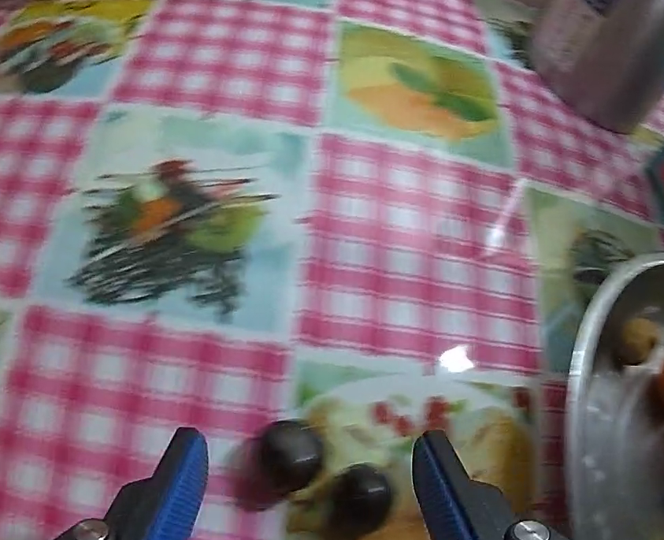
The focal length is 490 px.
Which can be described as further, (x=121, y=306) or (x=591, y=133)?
(x=591, y=133)

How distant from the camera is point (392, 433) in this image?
0.188m

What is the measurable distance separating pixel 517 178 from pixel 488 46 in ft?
0.454

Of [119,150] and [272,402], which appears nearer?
[272,402]

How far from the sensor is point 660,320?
0.241 m

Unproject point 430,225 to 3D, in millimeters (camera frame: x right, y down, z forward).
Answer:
(49, -23, 240)

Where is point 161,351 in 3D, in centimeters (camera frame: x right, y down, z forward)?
(-6.9, 3.3, 18.6)

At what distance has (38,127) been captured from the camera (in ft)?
0.736

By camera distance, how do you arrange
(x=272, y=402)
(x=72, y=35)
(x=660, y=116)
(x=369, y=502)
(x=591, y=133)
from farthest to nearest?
(x=660, y=116)
(x=591, y=133)
(x=72, y=35)
(x=272, y=402)
(x=369, y=502)

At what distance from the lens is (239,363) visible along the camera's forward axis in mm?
190

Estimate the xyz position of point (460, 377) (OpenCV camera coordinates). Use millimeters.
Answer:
(57, 47, 205)

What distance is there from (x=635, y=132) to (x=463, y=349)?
10.74 inches

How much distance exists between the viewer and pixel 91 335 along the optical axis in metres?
0.183

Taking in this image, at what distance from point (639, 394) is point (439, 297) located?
0.131 meters

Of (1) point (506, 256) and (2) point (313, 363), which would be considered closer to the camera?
(2) point (313, 363)

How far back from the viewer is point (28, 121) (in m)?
0.225

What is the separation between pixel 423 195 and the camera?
0.812 feet

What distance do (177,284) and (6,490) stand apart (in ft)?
0.377

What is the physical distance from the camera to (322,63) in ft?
0.918

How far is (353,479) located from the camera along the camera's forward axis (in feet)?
0.519

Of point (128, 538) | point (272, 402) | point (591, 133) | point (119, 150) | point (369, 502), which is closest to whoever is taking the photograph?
point (128, 538)

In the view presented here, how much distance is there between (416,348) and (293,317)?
5.5 cm

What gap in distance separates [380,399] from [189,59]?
0.720 ft
